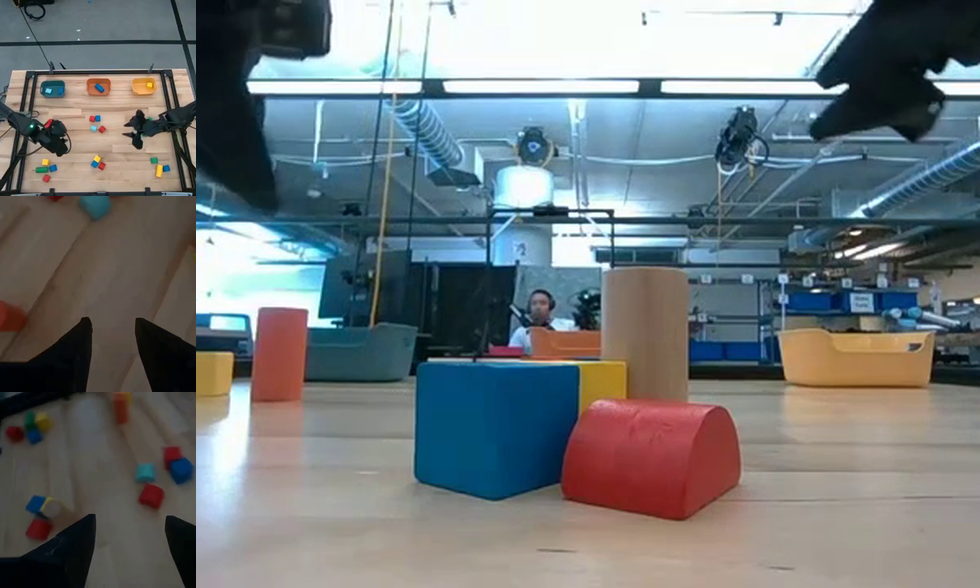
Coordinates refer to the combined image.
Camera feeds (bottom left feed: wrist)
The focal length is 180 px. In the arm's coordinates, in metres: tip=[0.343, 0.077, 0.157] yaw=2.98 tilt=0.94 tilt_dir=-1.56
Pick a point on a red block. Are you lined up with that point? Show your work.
Red block: pixel (151, 495)
Where the gripper would land if lowered straight down: (149, 566)
Error right in the image ≈ 0.014 m
Error up in the image ≈ 0.105 m
Image right, in the arm's axes = (cos(yaw), sin(yaw)) = (cos(2.98), sin(2.98)) = (-0.987, 0.161)
Image up, in the arm's axes = (-sin(yaw), cos(yaw)) = (-0.161, -0.987)
Move = error right · image right + error up · image up = 0.014 · (-0.987, 0.161) + 0.105 · (-0.161, -0.987) = (-0.031, -0.101) m
Target = tip + move = (0.343, 0.077) + (-0.031, -0.101) = (0.312, -0.024) m
Distance to move = √((-0.031)² + (-0.101)²) = 0.106 m
Lined up (within 0.02 m)? 0.106 ≥ 0.02, so no
